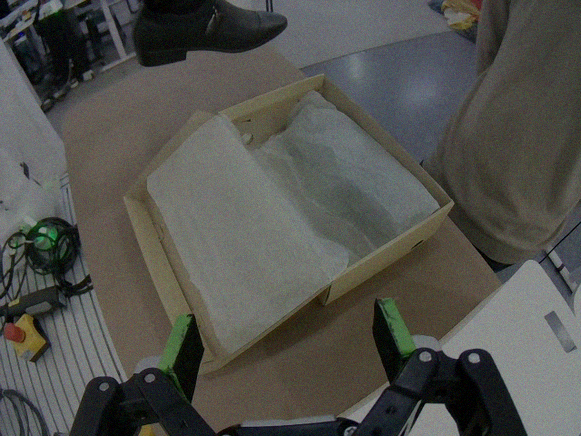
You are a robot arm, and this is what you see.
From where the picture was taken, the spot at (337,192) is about 50 cm away.
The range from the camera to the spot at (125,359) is 46 cm.
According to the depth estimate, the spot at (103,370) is 55 cm from the camera.
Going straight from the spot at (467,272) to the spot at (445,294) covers 5 cm.
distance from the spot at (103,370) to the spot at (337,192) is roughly 56 cm
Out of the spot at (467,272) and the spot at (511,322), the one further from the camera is the spot at (467,272).
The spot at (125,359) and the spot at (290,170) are 42 cm apart.
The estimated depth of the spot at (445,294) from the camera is 44 cm.
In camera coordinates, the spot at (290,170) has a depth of 55 cm.
